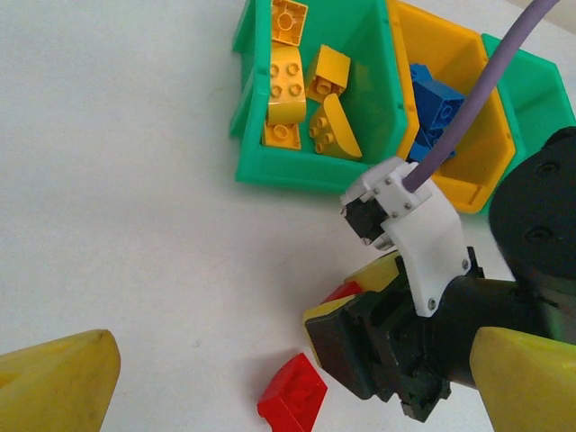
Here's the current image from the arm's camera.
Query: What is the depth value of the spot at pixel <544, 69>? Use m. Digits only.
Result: 0.395
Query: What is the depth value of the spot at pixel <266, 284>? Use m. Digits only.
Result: 0.267
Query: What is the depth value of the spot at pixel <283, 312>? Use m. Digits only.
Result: 0.265
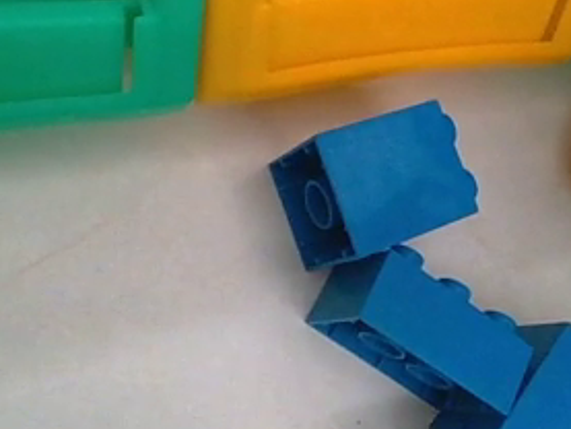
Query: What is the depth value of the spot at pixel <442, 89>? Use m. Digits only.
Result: 0.251
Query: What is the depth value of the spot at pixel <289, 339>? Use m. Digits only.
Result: 0.217
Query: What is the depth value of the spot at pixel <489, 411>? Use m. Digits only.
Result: 0.207
